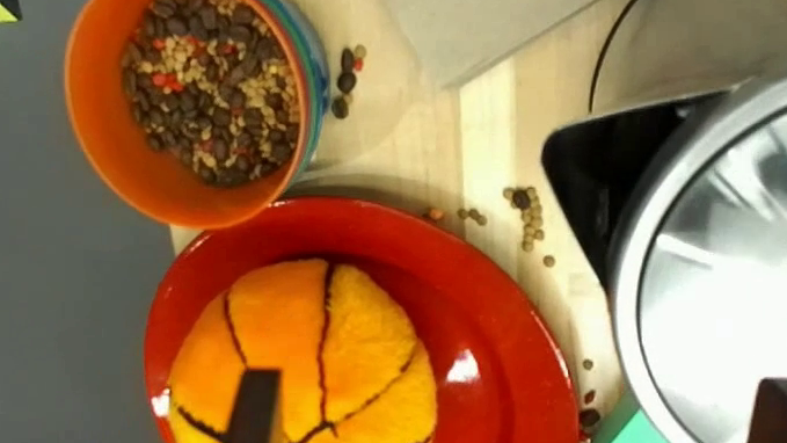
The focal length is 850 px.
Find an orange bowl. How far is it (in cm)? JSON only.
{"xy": [143, 172], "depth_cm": 42.7}
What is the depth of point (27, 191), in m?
1.70
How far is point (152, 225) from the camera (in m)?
1.64
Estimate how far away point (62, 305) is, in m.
1.79
